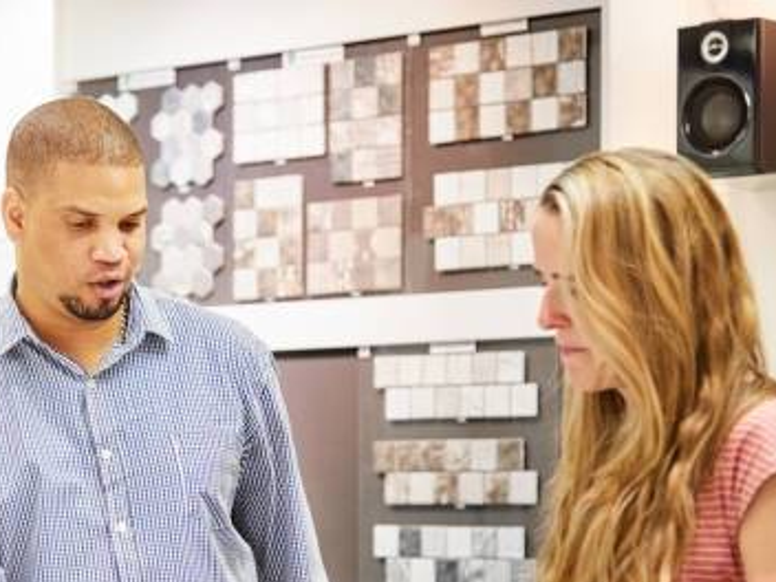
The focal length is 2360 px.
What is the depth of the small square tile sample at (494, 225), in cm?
546.9
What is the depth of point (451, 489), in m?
5.516
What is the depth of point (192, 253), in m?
5.992
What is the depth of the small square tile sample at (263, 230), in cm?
585.2
